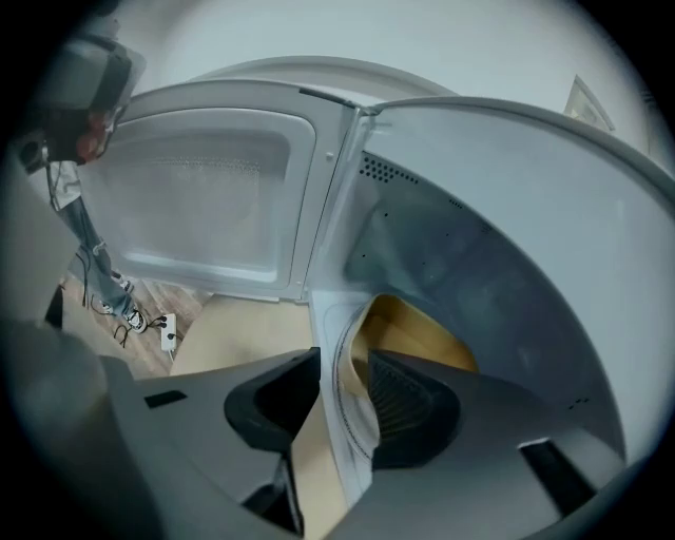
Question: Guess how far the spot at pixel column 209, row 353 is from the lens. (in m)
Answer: 0.158 meters

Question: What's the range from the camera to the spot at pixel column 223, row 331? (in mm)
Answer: 184 millimeters

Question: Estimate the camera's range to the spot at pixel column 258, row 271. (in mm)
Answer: 196 millimeters

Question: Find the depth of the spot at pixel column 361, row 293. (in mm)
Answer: 248 millimeters

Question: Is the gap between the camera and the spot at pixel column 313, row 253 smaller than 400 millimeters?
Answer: Yes

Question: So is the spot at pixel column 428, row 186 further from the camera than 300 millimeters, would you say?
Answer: No

